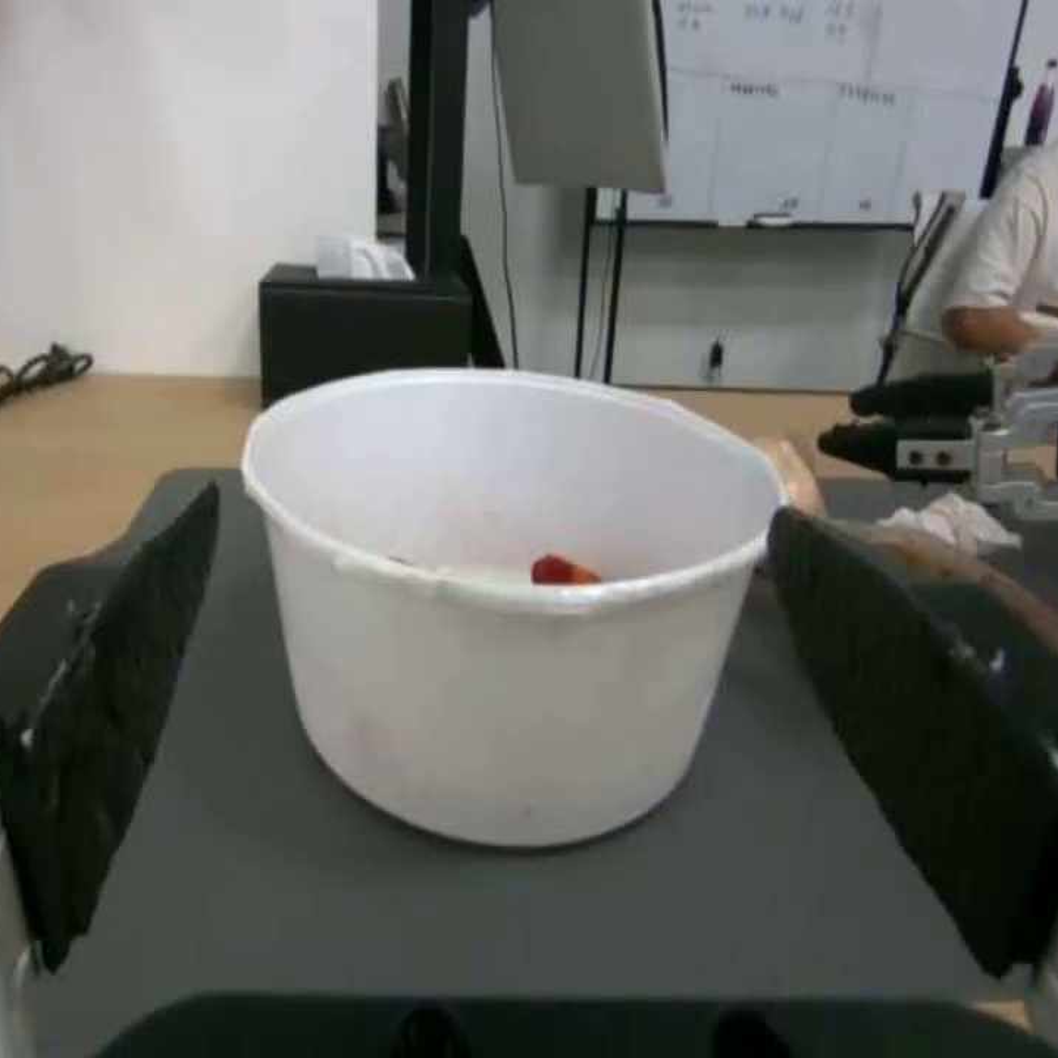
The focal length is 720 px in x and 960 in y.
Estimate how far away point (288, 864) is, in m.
0.269
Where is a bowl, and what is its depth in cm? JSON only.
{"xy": [509, 620], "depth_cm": 22.9}
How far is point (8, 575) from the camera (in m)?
0.433
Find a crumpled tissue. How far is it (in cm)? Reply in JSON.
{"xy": [949, 520], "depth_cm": 45.8}
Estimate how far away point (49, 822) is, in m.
0.079
